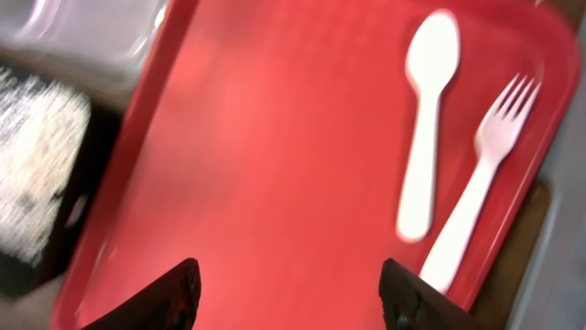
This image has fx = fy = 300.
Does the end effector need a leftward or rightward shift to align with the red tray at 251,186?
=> Left!
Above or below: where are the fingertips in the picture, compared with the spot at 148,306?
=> The fingertips appear above the spot at 148,306 in the picture.
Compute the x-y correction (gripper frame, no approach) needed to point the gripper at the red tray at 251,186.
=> Go 33 millimetres left and 47 millimetres down.
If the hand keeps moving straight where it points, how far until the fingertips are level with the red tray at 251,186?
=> About 142 millimetres along the axis.
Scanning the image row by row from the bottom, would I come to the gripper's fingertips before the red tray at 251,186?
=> Yes.
